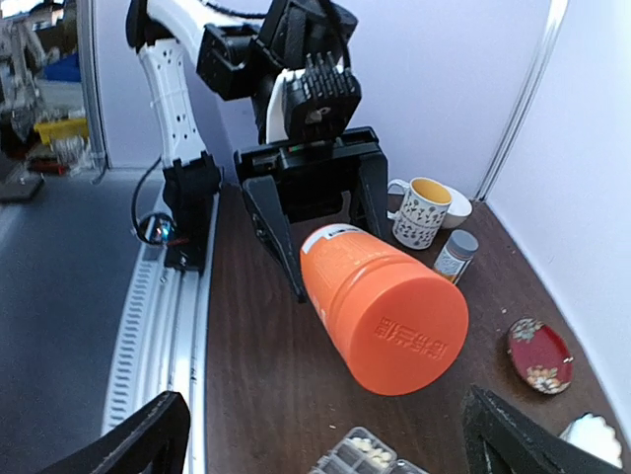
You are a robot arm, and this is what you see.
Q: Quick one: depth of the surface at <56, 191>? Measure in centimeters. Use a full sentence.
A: The surface at <56, 191> appears at a camera distance of 57.9 cm.
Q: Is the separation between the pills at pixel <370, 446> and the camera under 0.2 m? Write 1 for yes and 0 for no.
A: 0
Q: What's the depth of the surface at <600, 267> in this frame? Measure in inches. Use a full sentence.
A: From where the picture was taken, the surface at <600, 267> is about 20.5 in away.
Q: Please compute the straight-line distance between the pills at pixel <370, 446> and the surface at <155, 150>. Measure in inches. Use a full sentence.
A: The vector from the pills at pixel <370, 446> to the surface at <155, 150> has a length of 27.8 in.
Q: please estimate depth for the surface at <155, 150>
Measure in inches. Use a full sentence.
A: The depth of the surface at <155, 150> is 26.7 in.
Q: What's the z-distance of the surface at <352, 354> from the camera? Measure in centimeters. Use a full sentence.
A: In camera coordinates, the surface at <352, 354> has a depth of 11.3 cm.
